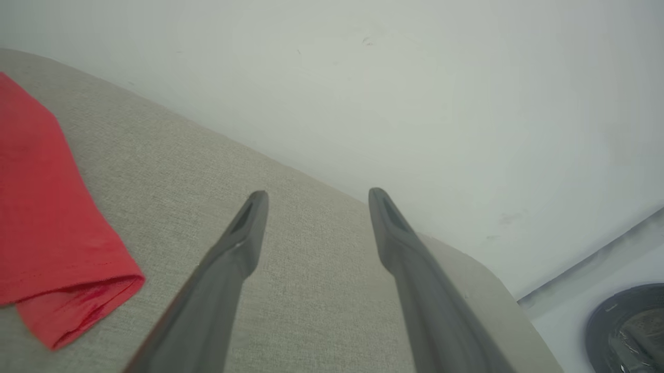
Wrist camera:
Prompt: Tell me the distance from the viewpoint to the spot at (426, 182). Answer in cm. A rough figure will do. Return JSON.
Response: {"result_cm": 71}

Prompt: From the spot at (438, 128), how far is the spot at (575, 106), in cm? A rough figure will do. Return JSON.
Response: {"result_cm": 38}

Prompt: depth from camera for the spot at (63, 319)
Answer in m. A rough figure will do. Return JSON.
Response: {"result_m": 0.14}

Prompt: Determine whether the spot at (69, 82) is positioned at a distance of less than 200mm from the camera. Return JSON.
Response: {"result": false}

